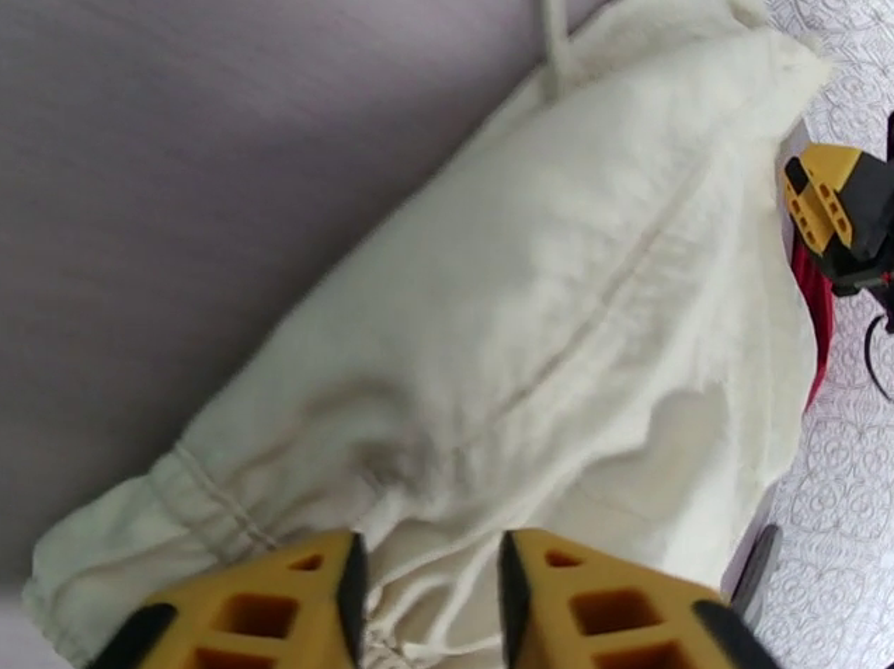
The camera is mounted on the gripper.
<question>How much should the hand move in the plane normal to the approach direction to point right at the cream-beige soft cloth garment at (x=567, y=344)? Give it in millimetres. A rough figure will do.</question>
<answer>35 millimeters right; 8 millimeters up</answer>
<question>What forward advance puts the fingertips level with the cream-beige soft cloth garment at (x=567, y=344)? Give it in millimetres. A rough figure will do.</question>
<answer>56 millimeters</answer>
